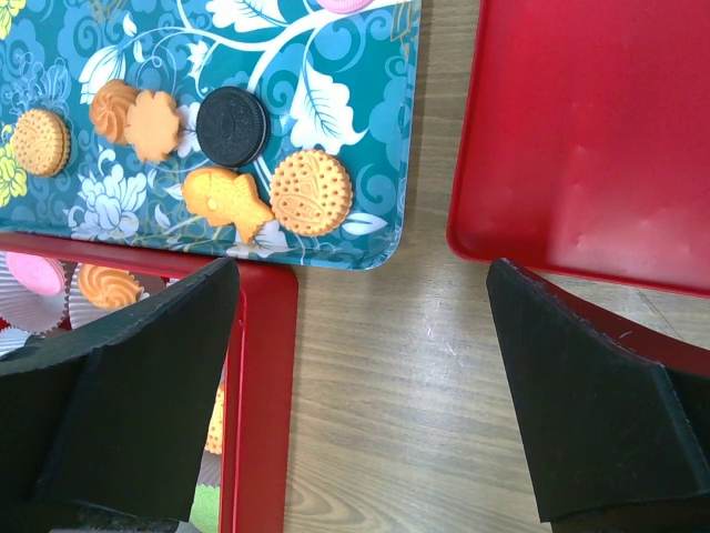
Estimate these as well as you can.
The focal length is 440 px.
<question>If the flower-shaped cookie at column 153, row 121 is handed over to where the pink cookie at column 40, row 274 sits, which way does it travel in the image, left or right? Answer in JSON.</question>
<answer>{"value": "left"}</answer>
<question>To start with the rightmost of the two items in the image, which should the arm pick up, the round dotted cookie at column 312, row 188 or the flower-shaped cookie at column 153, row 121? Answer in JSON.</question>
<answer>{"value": "the round dotted cookie"}</answer>
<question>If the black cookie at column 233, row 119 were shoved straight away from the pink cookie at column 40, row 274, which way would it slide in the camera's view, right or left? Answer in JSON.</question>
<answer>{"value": "right"}</answer>
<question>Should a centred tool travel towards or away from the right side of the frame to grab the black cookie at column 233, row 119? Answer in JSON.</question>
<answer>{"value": "away from"}</answer>
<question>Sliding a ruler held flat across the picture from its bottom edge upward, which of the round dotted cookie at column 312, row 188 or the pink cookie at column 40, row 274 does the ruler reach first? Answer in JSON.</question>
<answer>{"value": "the pink cookie"}</answer>
